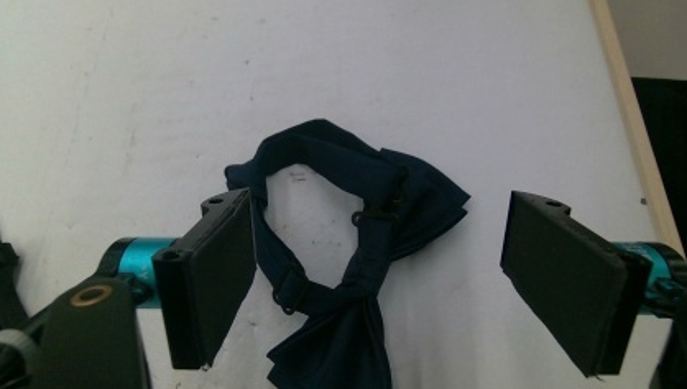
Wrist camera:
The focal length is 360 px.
| depth margin pixel (43, 143) over pixel (561, 286) | 5 inches. |
| pixel (299, 160) z distance from camera | 7 inches. |
| pixel (493, 100) depth (from camera) | 7 inches. |
